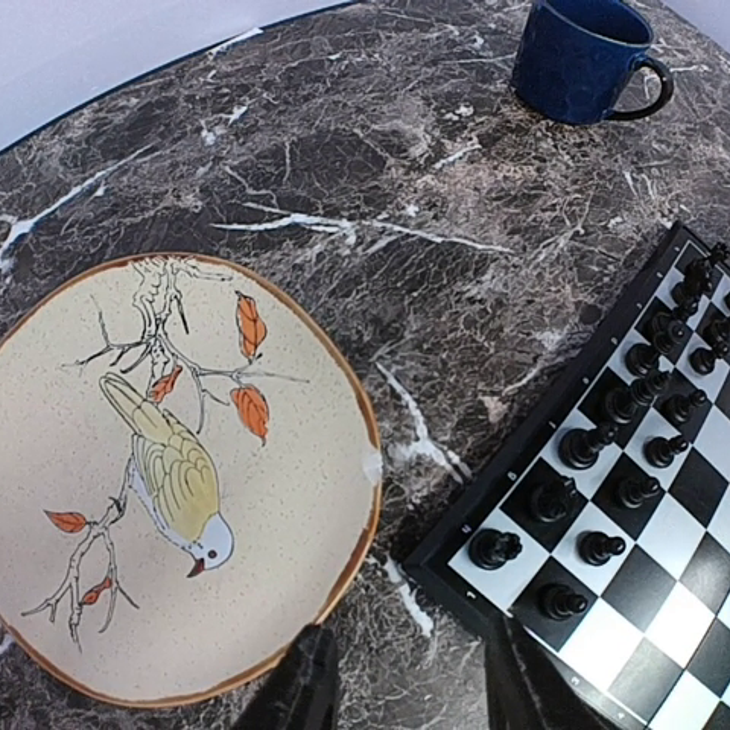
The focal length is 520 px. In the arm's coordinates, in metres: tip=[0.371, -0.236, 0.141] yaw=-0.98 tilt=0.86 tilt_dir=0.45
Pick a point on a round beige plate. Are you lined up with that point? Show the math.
Round beige plate: pixel (19, 457)
Spot straight below the gripper: (365, 617)
Offset right in the picture ≈ -0.164 m
Offset up in the picture ≈ 0.057 m
Picture right, in the arm's axes = (cos(yaw), sin(yaw)) = (cos(-0.98), sin(-0.98)) = (0.557, -0.830)
Picture up, in the arm's axes = (-sin(yaw), cos(yaw)) = (0.830, 0.557)
Move = offset right × picture right + offset up × picture up = -0.164 × (0.557, -0.830) + 0.057 × (0.830, 0.557) = (-0.044, 0.168) m
New position = tip + move = (0.371, -0.236) + (-0.044, 0.168) = (0.327, -0.068) m
Length of the move = √((-0.044)² + 0.168²) = 0.174 m
Lined up (within 0.02 m)? 0.174 ≥ 0.02, so no
